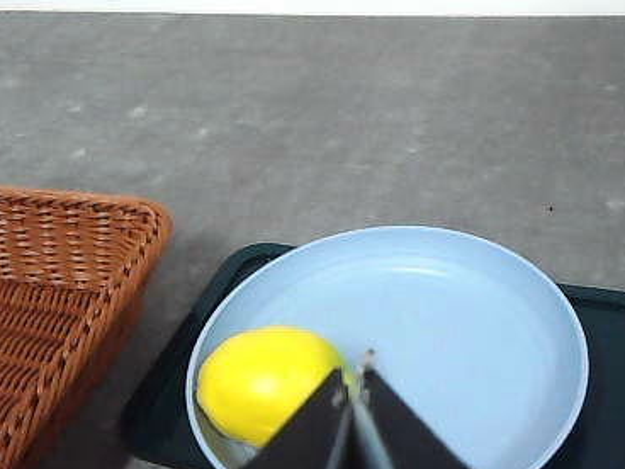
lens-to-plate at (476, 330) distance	40.9 centimeters
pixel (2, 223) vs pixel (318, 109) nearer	Pixel (2, 223)
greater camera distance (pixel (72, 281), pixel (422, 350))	Pixel (72, 281)
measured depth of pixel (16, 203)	49.1 centimeters
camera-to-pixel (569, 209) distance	49.2 centimeters
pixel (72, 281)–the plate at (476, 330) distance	25.7 centimeters
